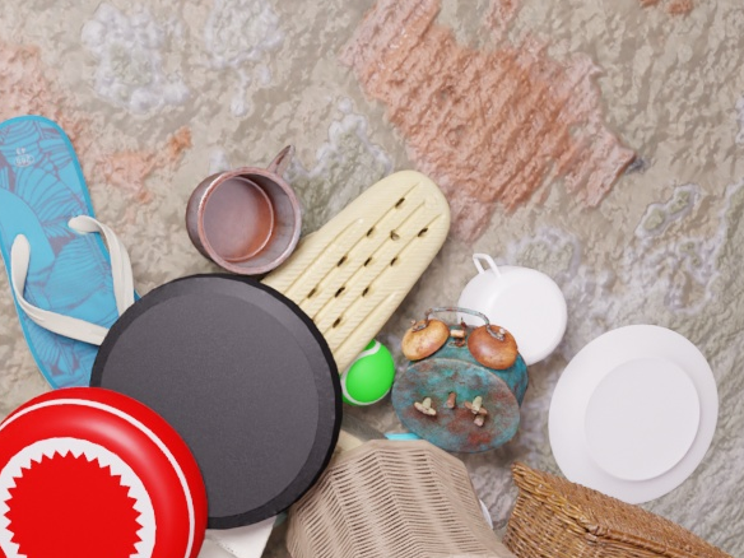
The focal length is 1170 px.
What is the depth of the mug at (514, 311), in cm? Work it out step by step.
Edge pixels: (472, 257), (563, 336)
Actual size ≈ 11.6 cm
Apparent size = √((563 − 472)² + (336 − 257)²) = 121 px
Depth = focal length × actual size / apparent size = 1170 × 11.6 / 121 = 112.2 cm
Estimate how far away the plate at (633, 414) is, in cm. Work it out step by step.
Edge pixels: (636, 324), (636, 504)
Actual size ≈ 18.4 cm
Apparent size = 504 − 324 = 180 px
Depth = focal length × actual size / apparent size = 1170 × 18.4 / 180 = 119.6 cm
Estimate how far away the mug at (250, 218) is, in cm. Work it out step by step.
Edge pixels: (289, 145), (219, 267)
Actual size ≈ 12.4 cm
Apparent size = √((289 − 219)² + (267 − 145)²) = 141 px
Depth = focal length × actual size / apparent size = 1170 × 12.4 / 141 = 102.9 cm
